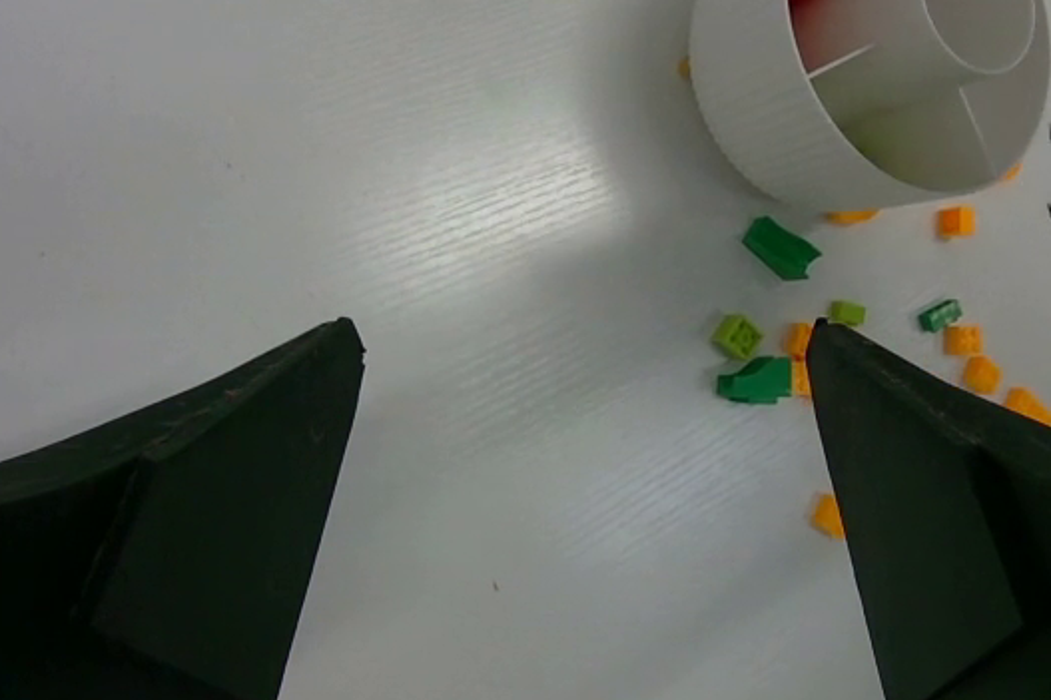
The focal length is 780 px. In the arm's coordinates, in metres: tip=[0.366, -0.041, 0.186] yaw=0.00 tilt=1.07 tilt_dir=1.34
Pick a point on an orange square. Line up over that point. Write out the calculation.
Orange square: at (956, 222)
Going straight down, the gripper lands at: (425, 354)
Offset right in the image ≈ 0.286 m
Offset up in the image ≈ 0.071 m
Image right, in the arm's axes = (cos(yaw), sin(yaw)) = (cos(0.00), sin(0.00)) = (1.000, 0.000)
Image up, in the arm's axes = (-sin(yaw), cos(yaw)) = (0.000, 1.000)
Move = offset right × image right + offset up × image up = 0.286 × (1.000, 0.000) + 0.071 × (0.000, 1.000) = (0.286, 0.071) m
New position = tip + move = (0.366, -0.041) + (0.286, 0.071) = (0.652, 0.030) m
Length of the move = √(0.286² + 0.071²) = 0.295 m
Already lined up (within 0.02 m)? 0.295 ≥ 0.02, so no
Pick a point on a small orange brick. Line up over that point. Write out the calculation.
Small orange brick: at (982, 373)
Going straight down, the gripper lands at: (425, 354)
Offset right in the image ≈ 0.305 m
Offset up in the image ≈ -0.012 m
Image right, in the arm's axes = (cos(yaw), sin(yaw)) = (cos(0.00), sin(0.00)) = (1.000, 0.000)
Image up, in the arm's axes = (-sin(yaw), cos(yaw)) = (0.000, 1.000)
Move = offset right × image right + offset up × image up = 0.305 × (1.000, 0.000) + (-0.012) × (0.000, 1.000) = (0.305, -0.012) m
New position = tip + move = (0.366, -0.041) + (0.305, -0.012) = (0.671, -0.053) m
Length of the move = √(0.305² + (-0.012)²) = 0.305 m
Already lined up (within 0.02 m)? 0.305 ≥ 0.02, so no
